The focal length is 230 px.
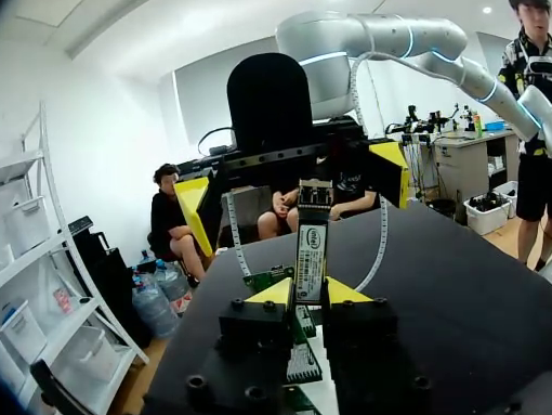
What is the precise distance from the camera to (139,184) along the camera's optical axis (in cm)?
226.9

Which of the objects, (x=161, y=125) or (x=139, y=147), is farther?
(x=161, y=125)

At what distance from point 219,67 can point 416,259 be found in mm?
3103

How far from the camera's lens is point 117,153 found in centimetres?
194.7

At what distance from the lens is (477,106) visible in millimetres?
2131

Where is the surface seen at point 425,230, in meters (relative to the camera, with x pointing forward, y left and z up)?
(0.471, -0.364, -0.062)

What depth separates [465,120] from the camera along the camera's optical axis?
196.8 cm

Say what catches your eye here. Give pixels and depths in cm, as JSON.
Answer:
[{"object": "optical module", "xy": [310, 247], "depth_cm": 10.7}]

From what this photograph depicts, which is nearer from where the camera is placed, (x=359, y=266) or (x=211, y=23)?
(x=359, y=266)

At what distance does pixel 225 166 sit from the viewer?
0.167m

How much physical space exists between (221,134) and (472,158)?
283.5cm

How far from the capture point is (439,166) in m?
1.659

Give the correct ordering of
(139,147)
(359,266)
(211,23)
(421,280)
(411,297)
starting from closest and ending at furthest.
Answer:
(411,297), (421,280), (359,266), (211,23), (139,147)

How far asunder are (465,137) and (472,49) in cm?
223.7

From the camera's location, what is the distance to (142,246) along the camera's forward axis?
211.2 cm

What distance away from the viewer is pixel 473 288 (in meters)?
0.249

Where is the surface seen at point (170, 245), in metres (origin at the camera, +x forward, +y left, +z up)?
(1.679, 0.853, -0.308)

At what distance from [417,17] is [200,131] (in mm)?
2942
